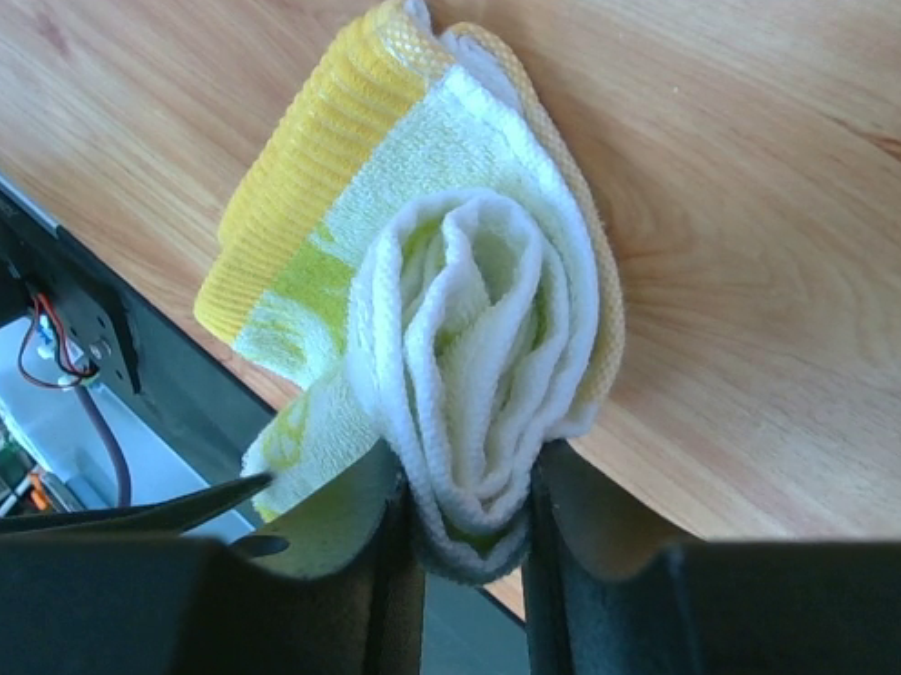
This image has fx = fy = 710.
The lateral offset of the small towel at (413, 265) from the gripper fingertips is 10 millimetres to the left.
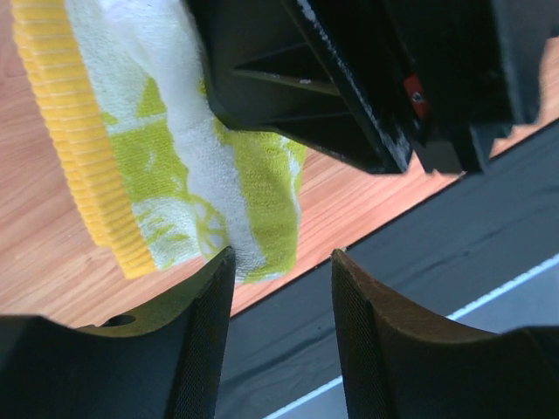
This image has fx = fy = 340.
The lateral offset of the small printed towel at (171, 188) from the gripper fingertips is 50 millimetres to the left.
